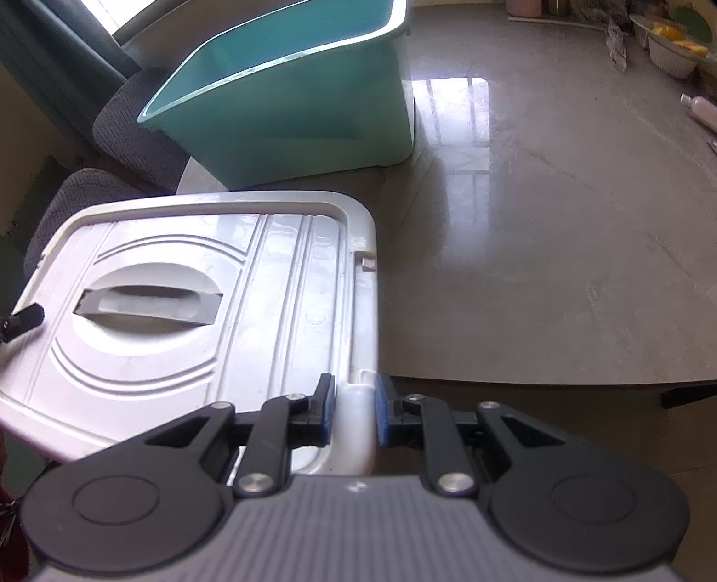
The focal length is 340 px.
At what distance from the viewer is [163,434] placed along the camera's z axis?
0.068m

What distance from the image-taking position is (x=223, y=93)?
24.1cm

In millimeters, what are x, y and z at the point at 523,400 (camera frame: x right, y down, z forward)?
(113, 75, 206)

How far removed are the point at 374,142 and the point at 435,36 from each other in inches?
13.31

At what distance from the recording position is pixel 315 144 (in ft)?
1.015

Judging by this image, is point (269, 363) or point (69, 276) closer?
point (269, 363)

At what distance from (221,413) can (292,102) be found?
26.3 centimetres

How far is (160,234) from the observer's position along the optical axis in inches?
7.91

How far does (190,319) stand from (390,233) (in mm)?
183

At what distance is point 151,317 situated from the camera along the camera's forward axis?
173 millimetres

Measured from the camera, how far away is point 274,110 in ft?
0.873

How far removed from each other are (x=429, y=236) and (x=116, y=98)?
93.7cm

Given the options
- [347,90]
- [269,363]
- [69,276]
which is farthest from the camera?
[347,90]

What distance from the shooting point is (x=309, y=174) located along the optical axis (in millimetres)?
353

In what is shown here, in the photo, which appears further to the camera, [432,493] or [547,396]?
[547,396]

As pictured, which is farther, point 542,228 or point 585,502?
point 542,228

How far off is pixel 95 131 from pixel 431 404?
3.192ft

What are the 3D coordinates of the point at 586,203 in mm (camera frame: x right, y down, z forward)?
(205, -79, 249)

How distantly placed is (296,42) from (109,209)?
1.075ft

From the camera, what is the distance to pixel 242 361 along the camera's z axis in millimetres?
157

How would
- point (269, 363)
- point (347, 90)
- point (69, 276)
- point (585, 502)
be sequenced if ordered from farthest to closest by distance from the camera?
point (347, 90) → point (69, 276) → point (269, 363) → point (585, 502)

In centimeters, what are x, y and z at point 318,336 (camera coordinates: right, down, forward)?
(-1.9, 2.1, 15.9)

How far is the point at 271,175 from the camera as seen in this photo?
35.9 cm
